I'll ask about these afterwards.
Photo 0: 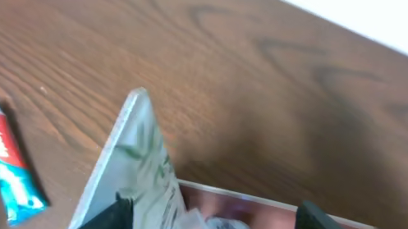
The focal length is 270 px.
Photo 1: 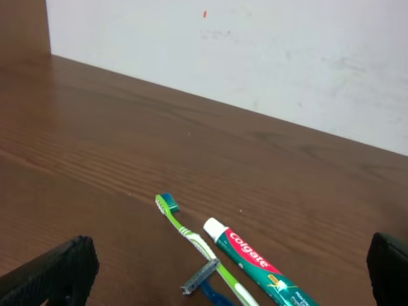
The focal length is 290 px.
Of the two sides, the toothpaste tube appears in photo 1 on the right.
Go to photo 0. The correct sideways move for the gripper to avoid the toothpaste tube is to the right.
